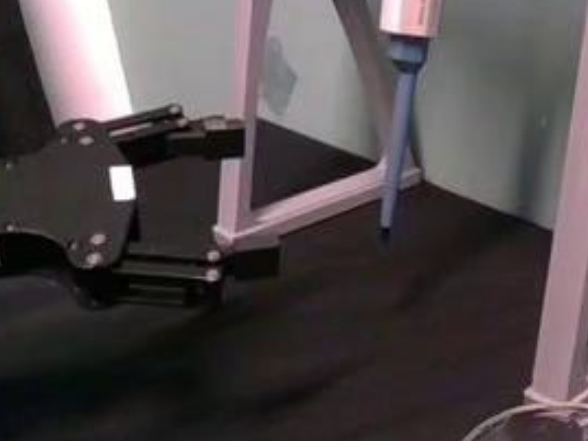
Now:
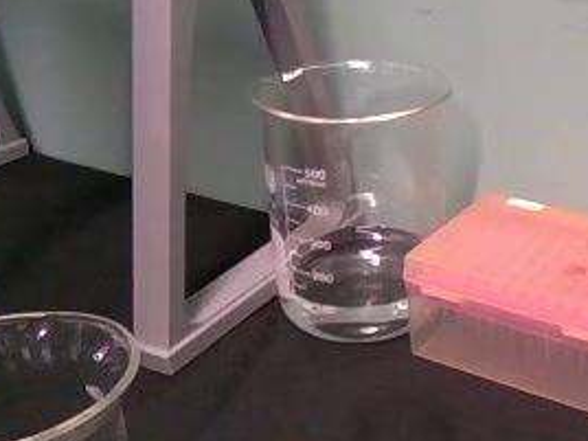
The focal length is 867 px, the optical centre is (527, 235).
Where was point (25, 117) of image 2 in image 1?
[420, 147]
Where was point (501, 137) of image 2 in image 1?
out of view
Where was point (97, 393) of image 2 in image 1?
out of view
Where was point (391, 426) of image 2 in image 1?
out of view
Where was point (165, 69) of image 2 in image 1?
out of view
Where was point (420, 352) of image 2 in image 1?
out of view
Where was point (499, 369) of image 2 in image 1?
out of view
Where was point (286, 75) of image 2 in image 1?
out of view
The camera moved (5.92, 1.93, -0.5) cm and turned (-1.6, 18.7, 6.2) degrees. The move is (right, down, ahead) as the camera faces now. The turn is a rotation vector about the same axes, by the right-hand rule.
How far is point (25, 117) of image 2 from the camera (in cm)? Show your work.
In image 1: (420, 147)
Lens distortion: too large to triangulate
Estimated depth: about 60.9 cm
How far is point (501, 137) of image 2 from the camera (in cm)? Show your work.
In image 1: out of view, so can't triangulate
Estimated depth: about 45.3 cm
